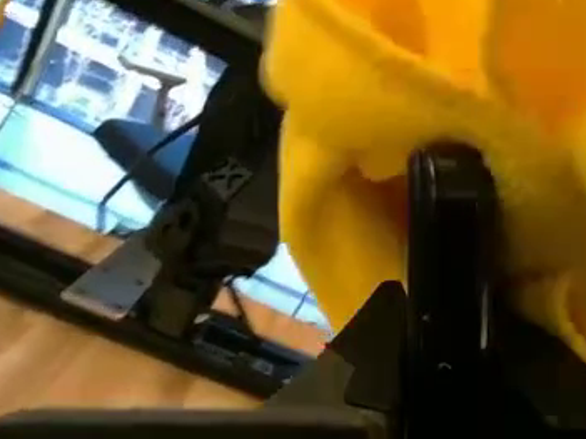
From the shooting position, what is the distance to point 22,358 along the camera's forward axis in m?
0.44

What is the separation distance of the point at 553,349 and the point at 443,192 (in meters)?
0.03

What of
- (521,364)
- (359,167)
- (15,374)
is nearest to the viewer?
(521,364)

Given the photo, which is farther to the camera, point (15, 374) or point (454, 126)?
point (15, 374)

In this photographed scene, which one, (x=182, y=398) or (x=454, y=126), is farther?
(x=182, y=398)

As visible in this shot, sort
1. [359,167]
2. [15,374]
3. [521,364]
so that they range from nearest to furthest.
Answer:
[521,364], [359,167], [15,374]

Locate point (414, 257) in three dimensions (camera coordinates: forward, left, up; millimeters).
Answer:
(78, -18, -6)

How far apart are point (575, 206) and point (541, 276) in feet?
0.04

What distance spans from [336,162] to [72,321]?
455 mm

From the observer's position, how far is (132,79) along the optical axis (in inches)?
109.72

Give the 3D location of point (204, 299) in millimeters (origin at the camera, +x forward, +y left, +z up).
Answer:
(493, 75, -70)

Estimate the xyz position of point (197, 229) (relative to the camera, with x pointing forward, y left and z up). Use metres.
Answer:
(0.458, 0.075, -0.008)

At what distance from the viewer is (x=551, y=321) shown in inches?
3.11

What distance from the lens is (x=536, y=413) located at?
0.06 metres

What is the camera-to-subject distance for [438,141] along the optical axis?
84mm

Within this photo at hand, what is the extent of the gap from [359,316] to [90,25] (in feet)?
9.93

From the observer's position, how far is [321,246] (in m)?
0.11

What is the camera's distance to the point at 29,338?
46.5cm

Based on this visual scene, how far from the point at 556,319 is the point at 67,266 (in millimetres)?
524

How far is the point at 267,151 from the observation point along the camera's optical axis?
443mm

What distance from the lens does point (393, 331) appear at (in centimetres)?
7.9

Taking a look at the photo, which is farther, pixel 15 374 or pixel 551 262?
pixel 15 374

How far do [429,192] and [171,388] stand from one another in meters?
0.44
